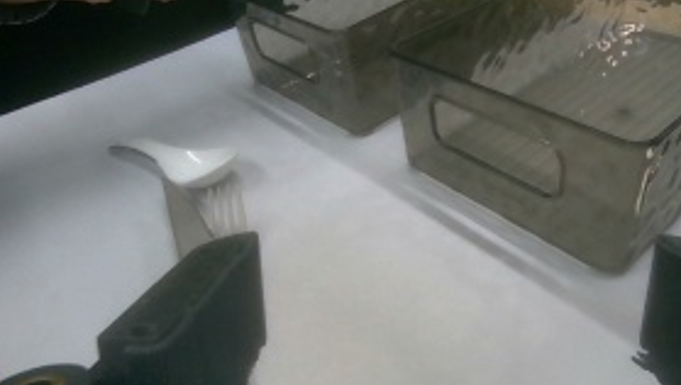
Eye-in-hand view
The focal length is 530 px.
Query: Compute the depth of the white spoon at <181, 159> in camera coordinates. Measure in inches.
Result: Estimated at 14.9 inches.
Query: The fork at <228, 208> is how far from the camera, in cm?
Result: 33.4 centimetres from the camera.
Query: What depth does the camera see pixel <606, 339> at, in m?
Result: It's 0.212 metres away.
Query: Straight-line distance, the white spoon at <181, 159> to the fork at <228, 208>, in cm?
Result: Roughly 6.7 centimetres.
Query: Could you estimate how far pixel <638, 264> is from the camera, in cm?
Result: Somewhere near 23.9 centimetres.
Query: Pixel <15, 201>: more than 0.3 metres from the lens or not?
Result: yes
